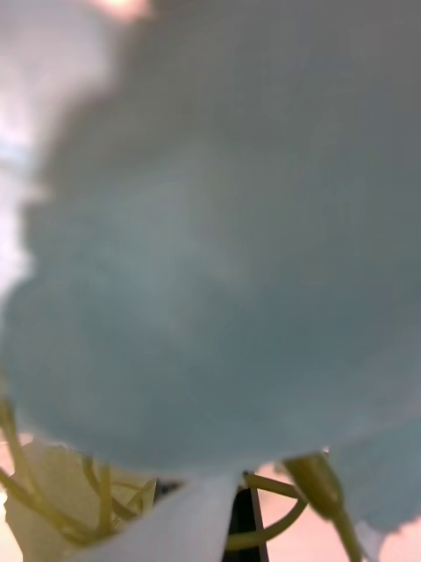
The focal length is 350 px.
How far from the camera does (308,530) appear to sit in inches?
13.74
